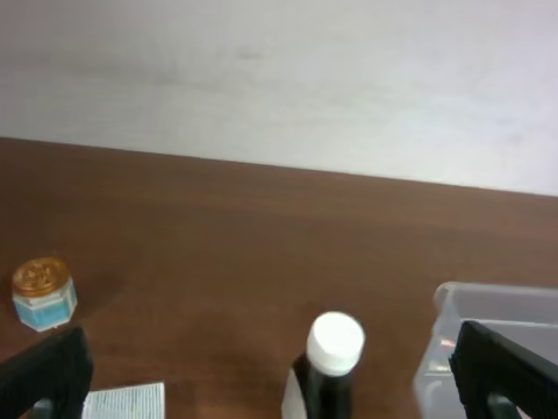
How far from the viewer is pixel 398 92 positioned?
58.1 centimetres

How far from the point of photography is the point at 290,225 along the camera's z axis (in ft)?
1.634

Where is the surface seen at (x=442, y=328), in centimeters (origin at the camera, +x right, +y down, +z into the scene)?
(11.4, 8.3, 26.3)

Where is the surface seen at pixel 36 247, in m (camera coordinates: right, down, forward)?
(-0.260, 0.041, 0.400)

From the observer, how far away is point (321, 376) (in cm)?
21.1

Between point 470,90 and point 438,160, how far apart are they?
119 millimetres

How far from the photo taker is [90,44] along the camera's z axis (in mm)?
540

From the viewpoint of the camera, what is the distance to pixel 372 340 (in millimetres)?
351

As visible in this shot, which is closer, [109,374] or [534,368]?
[534,368]

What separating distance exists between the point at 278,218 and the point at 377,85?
10.20 inches

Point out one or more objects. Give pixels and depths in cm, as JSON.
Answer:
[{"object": "pale wall", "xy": [274, 82], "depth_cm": 57.1}]

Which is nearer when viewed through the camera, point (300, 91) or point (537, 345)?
point (537, 345)

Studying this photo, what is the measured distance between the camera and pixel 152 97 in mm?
580

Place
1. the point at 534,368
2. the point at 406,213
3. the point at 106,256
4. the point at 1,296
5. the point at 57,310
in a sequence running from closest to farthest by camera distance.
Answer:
the point at 534,368 < the point at 57,310 < the point at 1,296 < the point at 106,256 < the point at 406,213

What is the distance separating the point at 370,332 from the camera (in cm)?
35.9

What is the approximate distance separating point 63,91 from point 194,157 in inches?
8.69

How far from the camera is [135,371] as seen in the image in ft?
0.963

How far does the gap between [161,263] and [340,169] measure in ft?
1.184
